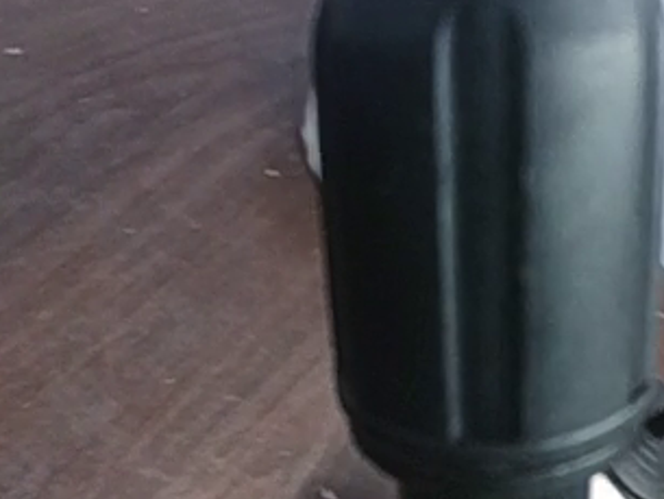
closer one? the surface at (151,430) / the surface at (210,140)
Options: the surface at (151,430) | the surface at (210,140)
the surface at (151,430)
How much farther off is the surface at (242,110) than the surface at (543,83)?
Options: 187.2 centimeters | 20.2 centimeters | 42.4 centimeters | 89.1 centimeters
42.4 centimeters
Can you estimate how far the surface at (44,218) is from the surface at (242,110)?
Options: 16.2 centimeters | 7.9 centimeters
16.2 centimeters
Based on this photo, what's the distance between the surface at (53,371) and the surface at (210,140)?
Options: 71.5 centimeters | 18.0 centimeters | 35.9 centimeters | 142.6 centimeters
18.0 centimeters
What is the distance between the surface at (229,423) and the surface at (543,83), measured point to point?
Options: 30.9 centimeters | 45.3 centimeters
30.9 centimeters
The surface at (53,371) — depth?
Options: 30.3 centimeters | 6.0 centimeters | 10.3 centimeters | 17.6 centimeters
30.3 centimeters
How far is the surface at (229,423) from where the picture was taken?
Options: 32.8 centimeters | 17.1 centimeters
32.8 centimeters
